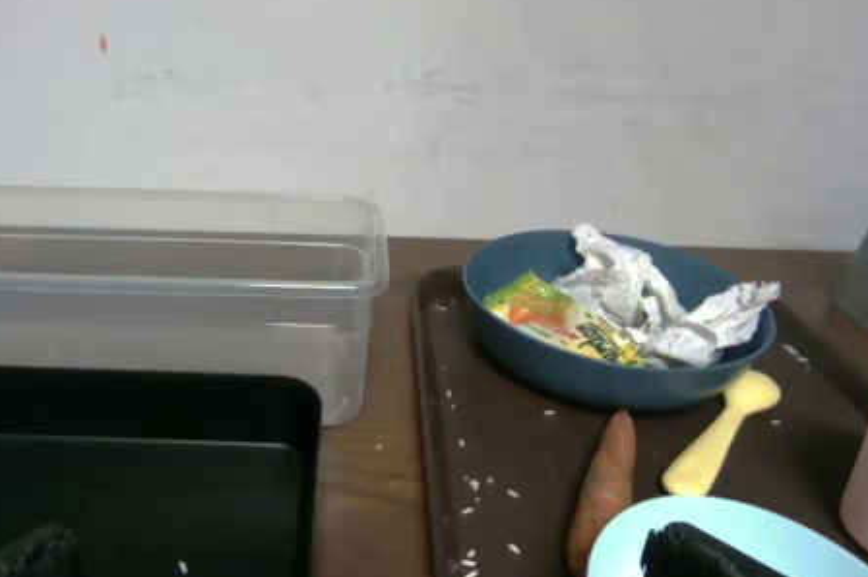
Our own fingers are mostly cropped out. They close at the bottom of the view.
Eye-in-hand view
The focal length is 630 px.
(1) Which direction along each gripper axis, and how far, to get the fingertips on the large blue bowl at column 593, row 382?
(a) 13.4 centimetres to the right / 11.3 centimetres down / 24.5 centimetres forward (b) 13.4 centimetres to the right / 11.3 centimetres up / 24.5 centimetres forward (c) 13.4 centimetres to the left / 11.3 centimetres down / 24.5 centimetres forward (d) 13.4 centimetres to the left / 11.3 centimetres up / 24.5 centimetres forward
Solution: (a) 13.4 centimetres to the right / 11.3 centimetres down / 24.5 centimetres forward
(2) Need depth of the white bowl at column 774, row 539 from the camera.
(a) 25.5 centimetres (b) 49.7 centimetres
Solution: (a) 25.5 centimetres
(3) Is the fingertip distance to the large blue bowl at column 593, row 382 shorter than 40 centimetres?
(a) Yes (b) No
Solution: (a) Yes
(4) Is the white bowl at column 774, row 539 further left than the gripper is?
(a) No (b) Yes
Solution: (a) No
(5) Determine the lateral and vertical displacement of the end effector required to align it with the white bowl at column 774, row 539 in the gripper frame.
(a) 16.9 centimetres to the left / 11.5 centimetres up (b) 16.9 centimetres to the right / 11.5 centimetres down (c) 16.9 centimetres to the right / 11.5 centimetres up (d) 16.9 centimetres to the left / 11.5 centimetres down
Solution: (b) 16.9 centimetres to the right / 11.5 centimetres down
